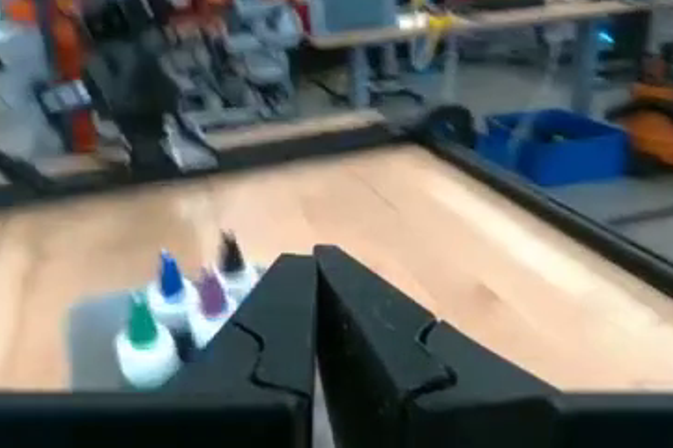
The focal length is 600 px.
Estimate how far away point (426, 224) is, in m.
0.597
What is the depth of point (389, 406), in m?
0.064
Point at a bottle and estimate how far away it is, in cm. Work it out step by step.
Location: (145, 348)
Edges: (118, 354), (166, 330)
Size in the image = √((166 - 118)² + (354 - 330)²) = 54 px
Physical size ≈ 2.6 cm
Depth = focal length · physical size / size in the image = 600 · 2.6 / 54 = 28.9 cm
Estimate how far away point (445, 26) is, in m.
2.373
